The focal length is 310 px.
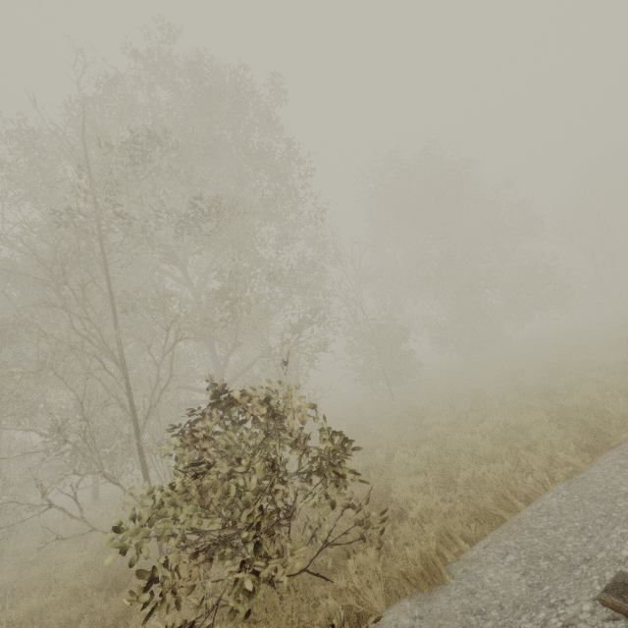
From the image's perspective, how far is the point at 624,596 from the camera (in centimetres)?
245

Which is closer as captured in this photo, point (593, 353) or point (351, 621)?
point (351, 621)

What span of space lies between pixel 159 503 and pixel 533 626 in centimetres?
379

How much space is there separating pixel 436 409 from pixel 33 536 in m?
15.4

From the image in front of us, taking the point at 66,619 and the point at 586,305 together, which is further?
the point at 586,305

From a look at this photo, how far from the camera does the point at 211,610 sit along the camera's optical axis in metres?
3.87

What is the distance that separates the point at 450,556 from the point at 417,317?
27.3 meters

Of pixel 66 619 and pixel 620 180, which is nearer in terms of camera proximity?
pixel 66 619

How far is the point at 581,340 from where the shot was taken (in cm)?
1719

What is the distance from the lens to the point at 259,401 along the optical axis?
458cm

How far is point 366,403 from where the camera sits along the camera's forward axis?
64.0 feet

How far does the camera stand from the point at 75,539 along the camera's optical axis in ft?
33.3

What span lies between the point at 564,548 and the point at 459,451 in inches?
164

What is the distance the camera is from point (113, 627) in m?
4.87

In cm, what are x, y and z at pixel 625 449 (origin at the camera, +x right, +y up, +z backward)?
(495, -216, -499)

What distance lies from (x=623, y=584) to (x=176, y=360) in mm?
17497

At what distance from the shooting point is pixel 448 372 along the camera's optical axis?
20031mm

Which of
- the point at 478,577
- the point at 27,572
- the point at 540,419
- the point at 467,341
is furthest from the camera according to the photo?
the point at 467,341

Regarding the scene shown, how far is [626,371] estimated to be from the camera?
31.7 feet

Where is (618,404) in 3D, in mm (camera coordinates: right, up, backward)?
(7065, -2105, -7281)

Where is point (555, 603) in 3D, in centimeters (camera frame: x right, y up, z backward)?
(204, -244, -264)

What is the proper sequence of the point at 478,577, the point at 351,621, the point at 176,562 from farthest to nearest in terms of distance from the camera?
1. the point at 351,621
2. the point at 478,577
3. the point at 176,562

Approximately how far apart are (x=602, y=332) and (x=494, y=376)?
8252mm
